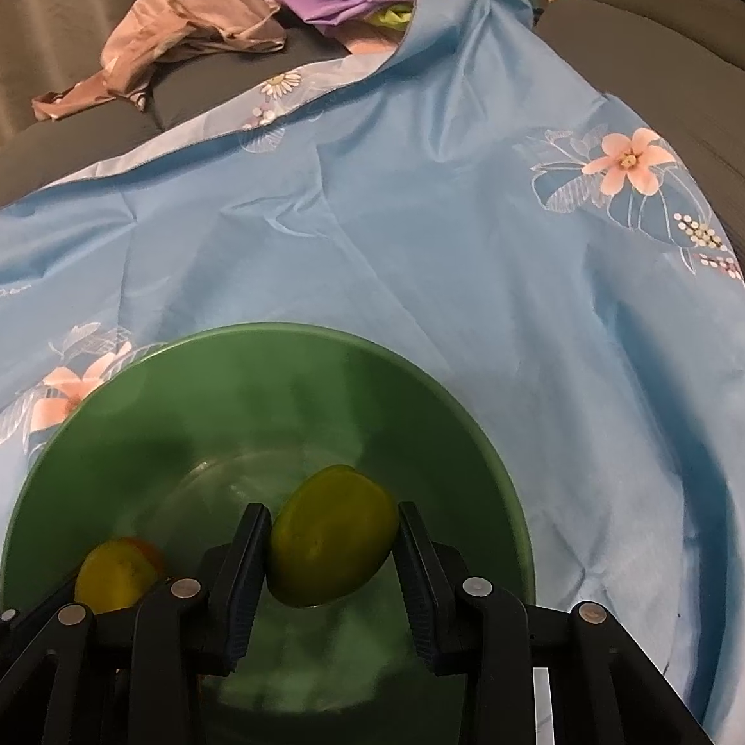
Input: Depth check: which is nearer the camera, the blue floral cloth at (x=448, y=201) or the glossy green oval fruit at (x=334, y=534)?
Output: The glossy green oval fruit.
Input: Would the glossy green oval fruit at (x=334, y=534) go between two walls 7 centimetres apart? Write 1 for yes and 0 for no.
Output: 1
